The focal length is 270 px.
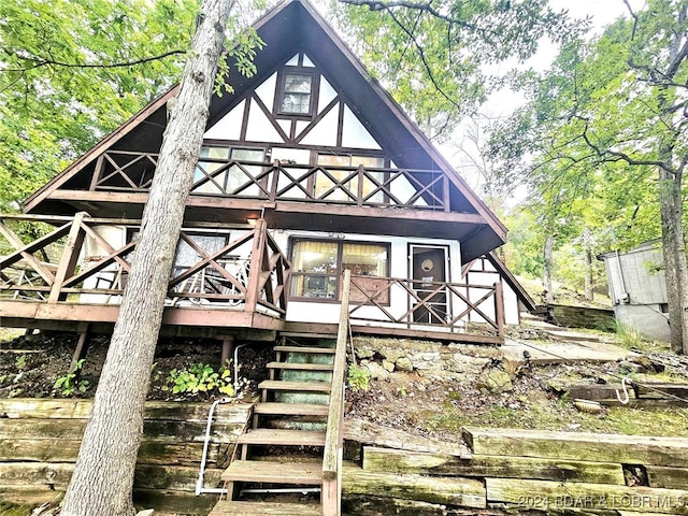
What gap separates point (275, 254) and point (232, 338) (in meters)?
1.49

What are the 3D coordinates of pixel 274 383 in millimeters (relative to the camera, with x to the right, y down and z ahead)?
(-989, 1787, 3887)

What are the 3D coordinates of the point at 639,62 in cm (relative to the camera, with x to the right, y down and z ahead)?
(739, -488, 682)

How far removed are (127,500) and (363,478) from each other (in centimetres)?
239

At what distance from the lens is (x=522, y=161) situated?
26.6ft

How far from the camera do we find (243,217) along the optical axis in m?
6.57

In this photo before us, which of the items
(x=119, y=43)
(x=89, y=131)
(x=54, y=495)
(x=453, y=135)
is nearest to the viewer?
(x=54, y=495)

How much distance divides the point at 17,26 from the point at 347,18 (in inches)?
263

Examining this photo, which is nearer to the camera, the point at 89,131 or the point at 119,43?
the point at 119,43

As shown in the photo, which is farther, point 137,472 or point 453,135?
point 453,135

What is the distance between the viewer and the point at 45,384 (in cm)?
405

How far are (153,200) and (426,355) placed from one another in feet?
16.2

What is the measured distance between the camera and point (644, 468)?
10.8ft

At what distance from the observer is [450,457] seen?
328cm

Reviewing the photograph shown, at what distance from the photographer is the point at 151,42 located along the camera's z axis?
22.4 feet

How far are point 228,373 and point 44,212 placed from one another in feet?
20.7

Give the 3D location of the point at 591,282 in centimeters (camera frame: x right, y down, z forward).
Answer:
(1739, 170, 1911)

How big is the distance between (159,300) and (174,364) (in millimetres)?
1870

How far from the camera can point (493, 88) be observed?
688cm

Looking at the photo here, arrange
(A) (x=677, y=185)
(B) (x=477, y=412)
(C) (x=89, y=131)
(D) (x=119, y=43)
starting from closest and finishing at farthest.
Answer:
(B) (x=477, y=412), (D) (x=119, y=43), (A) (x=677, y=185), (C) (x=89, y=131)

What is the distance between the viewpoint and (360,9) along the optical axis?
6285 mm

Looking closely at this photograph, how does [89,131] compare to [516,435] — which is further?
[89,131]

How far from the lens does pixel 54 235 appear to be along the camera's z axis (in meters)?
3.88
